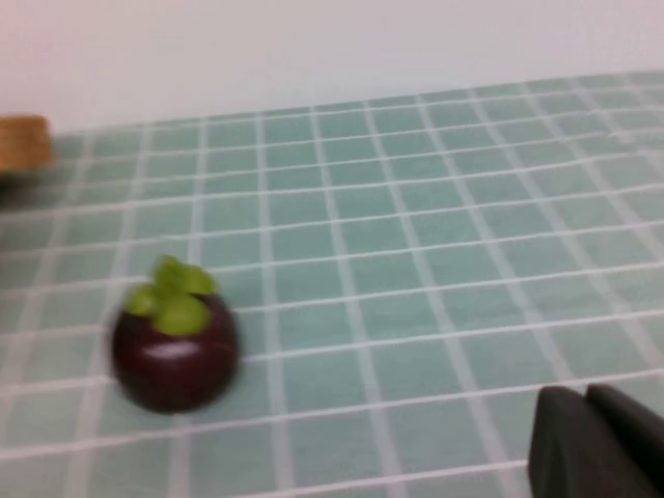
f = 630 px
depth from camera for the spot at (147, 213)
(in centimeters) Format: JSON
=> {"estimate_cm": 46.1}
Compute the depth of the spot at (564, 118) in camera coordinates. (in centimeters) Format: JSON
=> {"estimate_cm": 54.0}
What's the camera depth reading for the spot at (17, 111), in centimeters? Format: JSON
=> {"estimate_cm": 54.4}
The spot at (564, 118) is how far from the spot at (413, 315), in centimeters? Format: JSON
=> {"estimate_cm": 27.4}
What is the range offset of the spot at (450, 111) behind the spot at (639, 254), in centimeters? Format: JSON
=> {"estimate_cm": 15.3}
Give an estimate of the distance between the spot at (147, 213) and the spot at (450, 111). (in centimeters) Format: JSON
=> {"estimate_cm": 27.6}
